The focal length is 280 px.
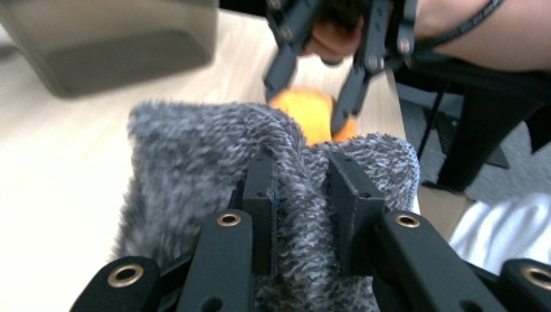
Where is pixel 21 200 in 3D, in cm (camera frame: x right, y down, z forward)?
(-20.5, 3.6, 22.6)

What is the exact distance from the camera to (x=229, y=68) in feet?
1.266

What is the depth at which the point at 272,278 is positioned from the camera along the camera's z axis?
8.1 cm

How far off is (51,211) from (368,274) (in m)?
0.251

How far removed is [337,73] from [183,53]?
0.211 meters

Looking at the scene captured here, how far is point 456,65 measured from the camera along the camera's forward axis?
357mm

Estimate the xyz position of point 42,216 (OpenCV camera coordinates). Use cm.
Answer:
(-18.3, 4.7, 21.9)

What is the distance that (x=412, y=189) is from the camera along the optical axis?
92 millimetres

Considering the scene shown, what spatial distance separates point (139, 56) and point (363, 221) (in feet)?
1.066

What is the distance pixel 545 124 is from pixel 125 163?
1.430m

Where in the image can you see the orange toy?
[309, 113]

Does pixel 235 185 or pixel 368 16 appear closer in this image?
pixel 235 185

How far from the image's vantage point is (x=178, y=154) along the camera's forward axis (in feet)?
0.263

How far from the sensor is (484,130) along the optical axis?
16.79 inches

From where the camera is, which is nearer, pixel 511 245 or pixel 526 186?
pixel 511 245

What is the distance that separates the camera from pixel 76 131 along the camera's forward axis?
280 mm

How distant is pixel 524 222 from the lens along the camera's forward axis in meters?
0.317

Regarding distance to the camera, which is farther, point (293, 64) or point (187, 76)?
point (187, 76)
